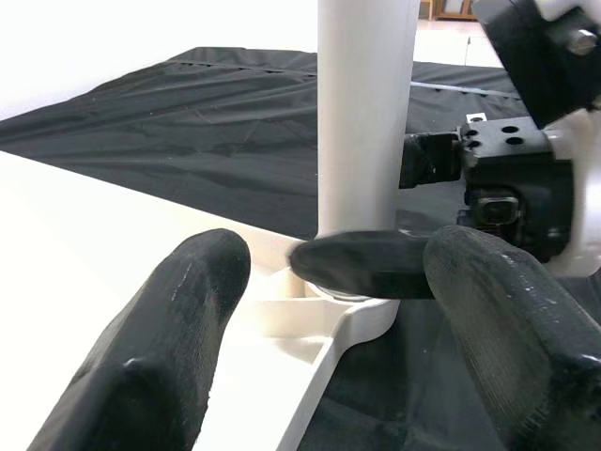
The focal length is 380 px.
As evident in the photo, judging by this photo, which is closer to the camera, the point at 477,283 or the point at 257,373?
the point at 477,283

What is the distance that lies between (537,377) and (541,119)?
0.299 feet

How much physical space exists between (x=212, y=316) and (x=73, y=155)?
0.357 m

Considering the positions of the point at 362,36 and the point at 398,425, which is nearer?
the point at 362,36

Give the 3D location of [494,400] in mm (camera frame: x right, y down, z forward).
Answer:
(35, 33, 71)

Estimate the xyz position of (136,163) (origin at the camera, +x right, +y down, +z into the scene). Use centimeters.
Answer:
(-15.0, -5.5, 34.2)

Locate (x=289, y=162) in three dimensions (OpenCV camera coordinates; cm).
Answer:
(-1.3, -5.4, 33.5)

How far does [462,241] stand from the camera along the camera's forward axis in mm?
85

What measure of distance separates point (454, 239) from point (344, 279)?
0.213 ft

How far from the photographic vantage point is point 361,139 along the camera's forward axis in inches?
5.74

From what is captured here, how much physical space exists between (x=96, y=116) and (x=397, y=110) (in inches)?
16.15

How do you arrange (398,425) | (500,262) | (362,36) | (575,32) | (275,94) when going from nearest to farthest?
(500,262) → (575,32) → (362,36) → (398,425) → (275,94)

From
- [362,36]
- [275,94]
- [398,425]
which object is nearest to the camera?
[362,36]

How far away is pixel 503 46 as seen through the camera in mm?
109

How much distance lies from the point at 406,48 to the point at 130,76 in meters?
0.554

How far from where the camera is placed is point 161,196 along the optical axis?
292mm

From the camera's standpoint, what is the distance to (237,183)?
1.004ft

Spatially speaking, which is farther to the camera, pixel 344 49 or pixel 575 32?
pixel 344 49

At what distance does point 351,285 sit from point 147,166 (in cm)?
25.4

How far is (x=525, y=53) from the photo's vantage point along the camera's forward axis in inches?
4.28

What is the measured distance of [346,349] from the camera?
0.186 meters

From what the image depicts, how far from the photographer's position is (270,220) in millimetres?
264

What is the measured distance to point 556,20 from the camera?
4.10 inches
